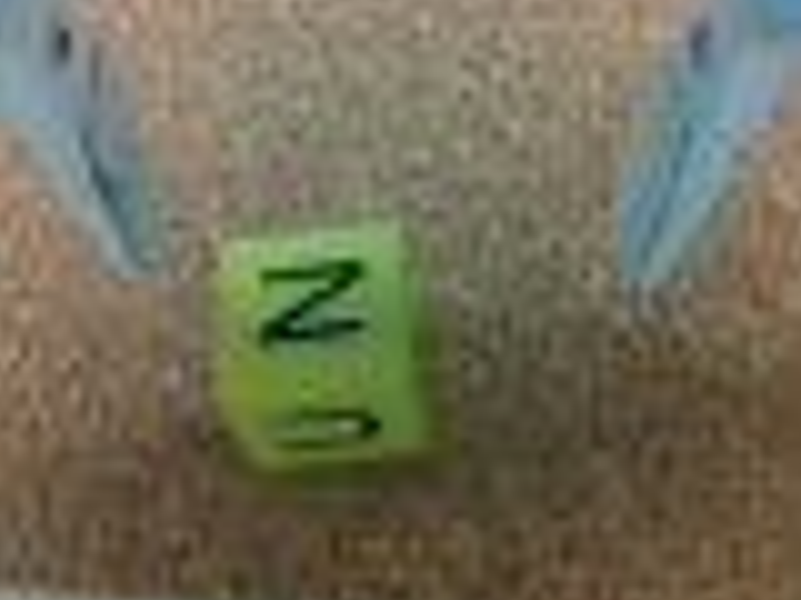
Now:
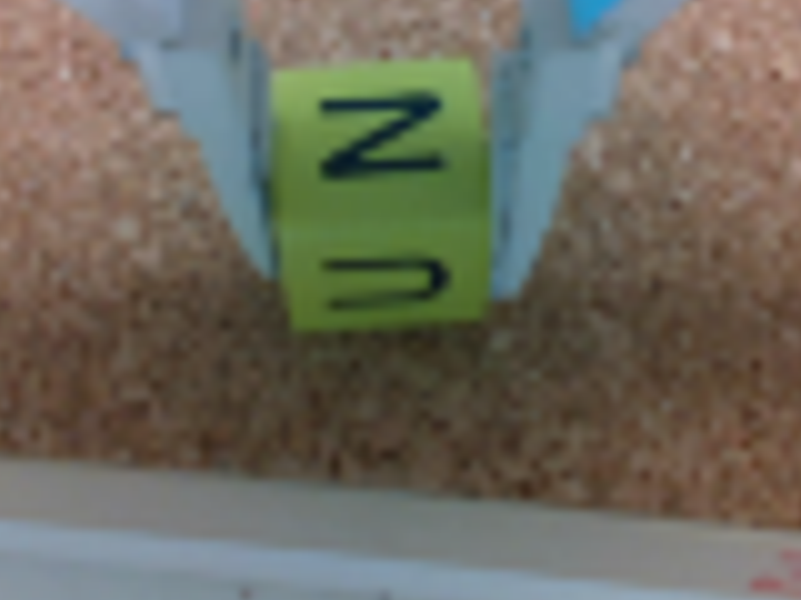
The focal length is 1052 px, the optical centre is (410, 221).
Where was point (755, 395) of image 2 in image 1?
[744, 529]
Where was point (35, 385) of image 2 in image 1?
[95, 529]
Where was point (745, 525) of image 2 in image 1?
out of view
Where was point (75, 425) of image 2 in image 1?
[129, 566]
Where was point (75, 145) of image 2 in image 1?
[132, 300]
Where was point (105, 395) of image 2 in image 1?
[154, 537]
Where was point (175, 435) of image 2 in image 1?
[213, 575]
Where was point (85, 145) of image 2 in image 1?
[140, 299]
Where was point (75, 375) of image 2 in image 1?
[129, 519]
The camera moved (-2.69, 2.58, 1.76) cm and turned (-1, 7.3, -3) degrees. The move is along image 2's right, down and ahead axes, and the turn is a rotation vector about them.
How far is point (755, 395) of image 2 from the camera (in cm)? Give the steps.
Match in image 1: (744, 529)
Lens distortion: small
Corrected for the turn = (744, 529) rotated by (1, -7.3, 3) degrees = (585, 513)
Disparity in x = 585 - 755 = -170 px
Pixels from centre = 585 - 410 = 175 px
Depth = (focal length * move right - pixels from centre * move ahead) / disparity = (1052 * (-2.69) - 175 * 1.76) / (-170) = (-2829.88 - 308) / (-170) = -3137.88 / (-170) = 18.5 cm
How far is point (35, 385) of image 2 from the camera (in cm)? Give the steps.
Match in image 1: (95, 529)
Lens distortion: small
Corrected for the turn = (95, 529) rotated by (1, -7.3, 3) degrees = (-72, 503)
Disparity in y = 503 - 385 = 118 px
Pixels from centre = 503 - 221 = 282 px
Depth = (focal length * move down - pixels from centre * move ahead) / disparity = (1052 * 2.58 - 282 * 1.76) / 118 = (2714.16 - 496.32) / 118 = 2217.84 / 118 = 18.8 cm
